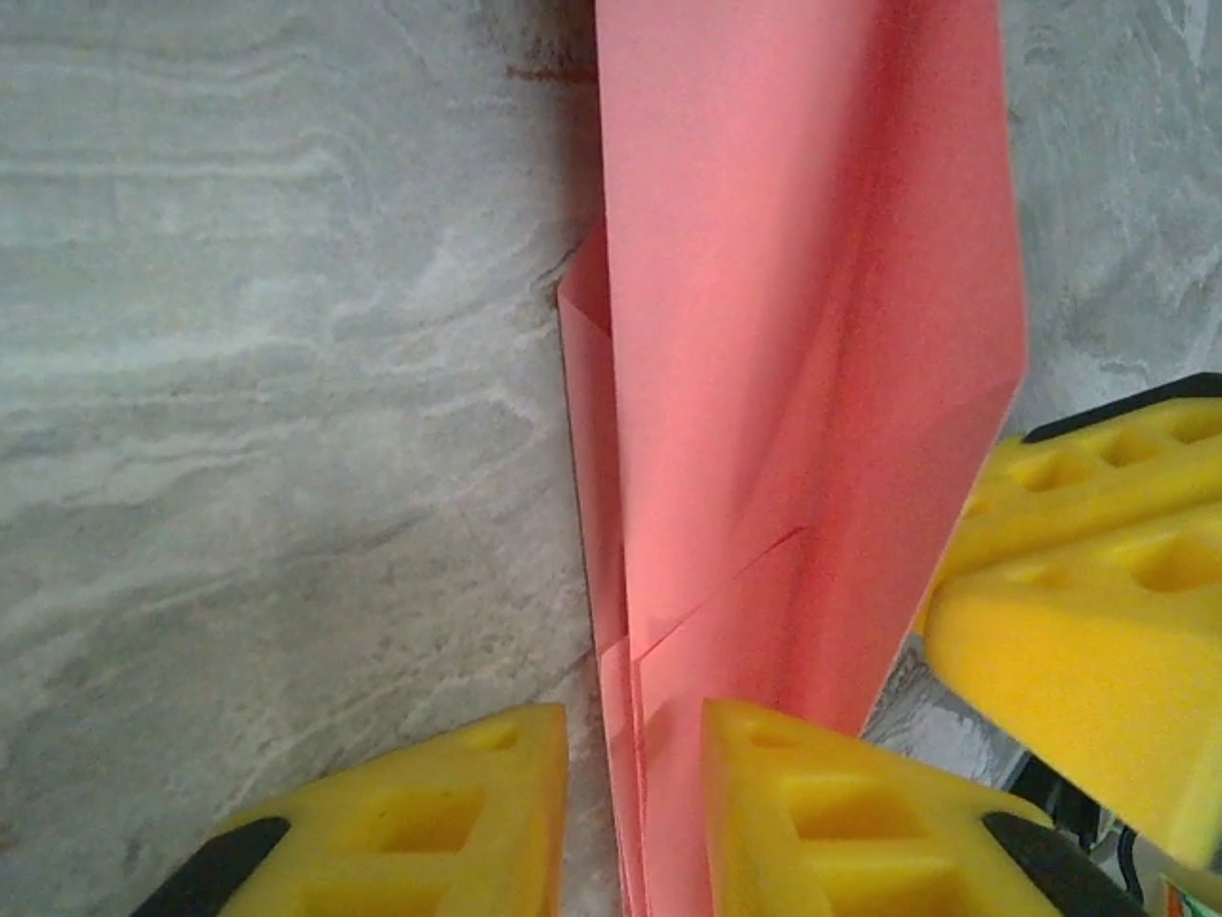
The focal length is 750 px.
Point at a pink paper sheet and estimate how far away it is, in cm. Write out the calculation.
Position in the image: (791, 306)
Edge pixels: (577, 463), (994, 434)
Apparent size = √((994 - 577)² + (463 - 434)²) = 418 px
Real size ≈ 5.3 cm
Depth = focal length × real size / apparent size = 750 × 5.3 / 418 = 9.5 cm
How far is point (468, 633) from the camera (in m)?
0.08
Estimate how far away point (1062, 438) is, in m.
0.13
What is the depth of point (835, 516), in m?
0.11
